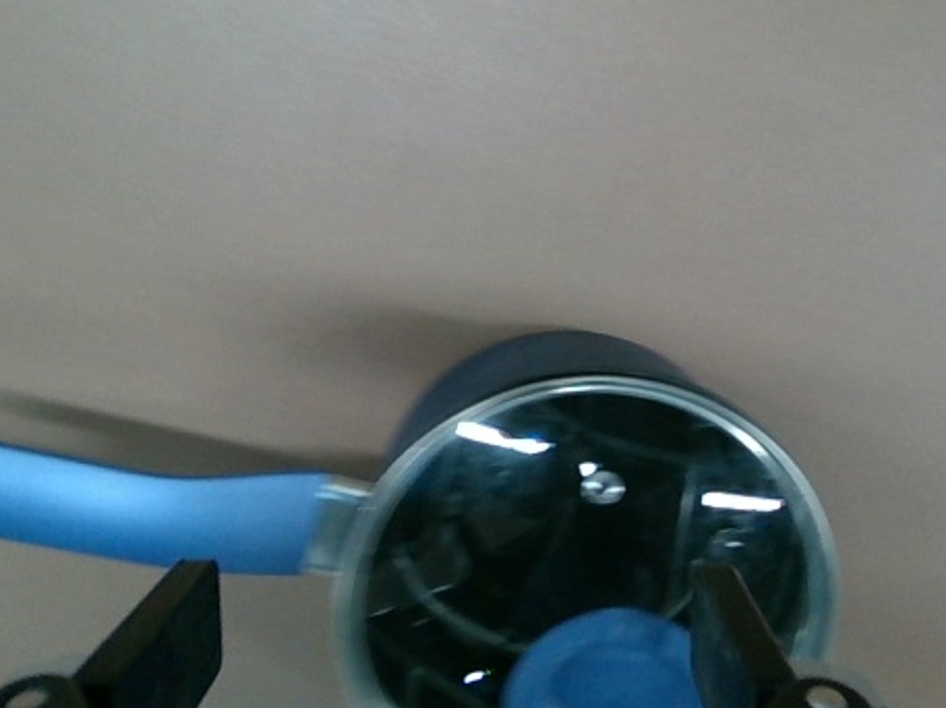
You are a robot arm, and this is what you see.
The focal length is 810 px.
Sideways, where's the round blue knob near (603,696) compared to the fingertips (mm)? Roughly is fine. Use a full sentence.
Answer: For the fingers to line up with the round blue knob near (603,696), the hand should shift 36 mm right.
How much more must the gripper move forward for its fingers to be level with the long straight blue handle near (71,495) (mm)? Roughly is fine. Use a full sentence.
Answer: Depth-wise, along the approach, the long straight blue handle near (71,495) lies in front of the fingers by 88 mm.
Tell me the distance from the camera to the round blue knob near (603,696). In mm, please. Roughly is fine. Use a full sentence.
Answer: The camera sees the round blue knob near (603,696) at a depth of 219 mm.
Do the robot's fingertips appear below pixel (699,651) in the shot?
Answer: No.
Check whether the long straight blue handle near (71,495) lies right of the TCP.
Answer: No
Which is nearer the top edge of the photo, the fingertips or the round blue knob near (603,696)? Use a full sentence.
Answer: The fingertips are nearer the top of the photo than the round blue knob near (603,696).
